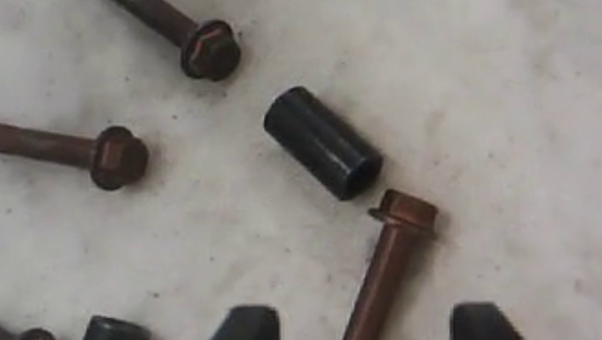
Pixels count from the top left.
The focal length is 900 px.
Query: How wide must the gripper open to fit around the sleeve?
Result: 1.7 cm
Query: What size is the sleeve along its longest edge?
Result: 3.7 cm
